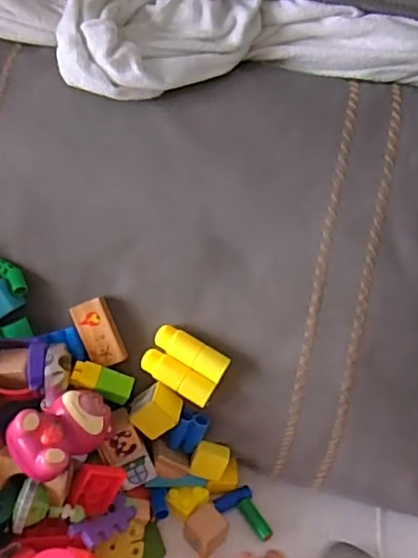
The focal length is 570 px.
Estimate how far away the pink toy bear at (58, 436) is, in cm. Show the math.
Opposite edges: (13, 462), (103, 398)
Physical size ≈ 8.6 cm
Size in pixels = √((103 - 13)² + (462 - 398)²) = 110 px
Distance = focal length · physical size / size in pixels = 570 · 8.6 / 110 = 44.6 cm
